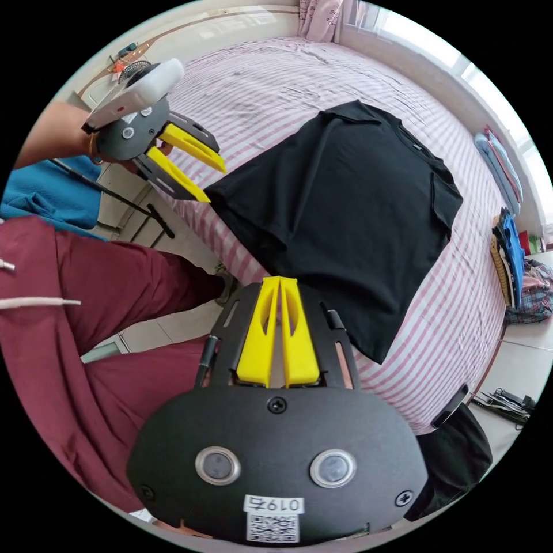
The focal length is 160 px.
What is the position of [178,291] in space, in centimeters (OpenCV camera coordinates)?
(-28.3, 2.9, 40.7)

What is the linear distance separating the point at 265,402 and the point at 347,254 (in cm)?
27.3

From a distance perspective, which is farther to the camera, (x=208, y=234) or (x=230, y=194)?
(x=208, y=234)

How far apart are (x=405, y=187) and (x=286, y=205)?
0.305m

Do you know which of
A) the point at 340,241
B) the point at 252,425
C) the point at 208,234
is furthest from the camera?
the point at 208,234

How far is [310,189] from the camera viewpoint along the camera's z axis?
28.0cm

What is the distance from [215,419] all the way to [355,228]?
0.322m

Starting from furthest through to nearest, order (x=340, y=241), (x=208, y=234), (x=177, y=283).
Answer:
1. (x=177, y=283)
2. (x=208, y=234)
3. (x=340, y=241)

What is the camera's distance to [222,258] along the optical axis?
0.343 metres

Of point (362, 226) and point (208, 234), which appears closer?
point (362, 226)

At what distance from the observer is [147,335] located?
826 millimetres

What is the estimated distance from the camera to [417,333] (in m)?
0.267

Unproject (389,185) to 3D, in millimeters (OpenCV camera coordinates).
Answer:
(251, -217, 278)

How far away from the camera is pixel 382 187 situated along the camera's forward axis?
0.278 metres

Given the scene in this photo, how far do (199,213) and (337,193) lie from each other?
0.283 metres

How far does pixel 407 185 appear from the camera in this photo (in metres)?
0.279

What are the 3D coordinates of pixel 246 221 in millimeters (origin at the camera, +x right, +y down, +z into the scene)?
(-58, -108, 276)

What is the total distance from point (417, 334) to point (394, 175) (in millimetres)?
371

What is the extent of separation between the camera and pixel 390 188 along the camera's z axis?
0.913 ft

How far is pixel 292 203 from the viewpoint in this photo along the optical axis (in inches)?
10.92

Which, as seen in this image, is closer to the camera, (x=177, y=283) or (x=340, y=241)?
(x=340, y=241)

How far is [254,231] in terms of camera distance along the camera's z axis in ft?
0.897

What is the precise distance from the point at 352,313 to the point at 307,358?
0.231 m
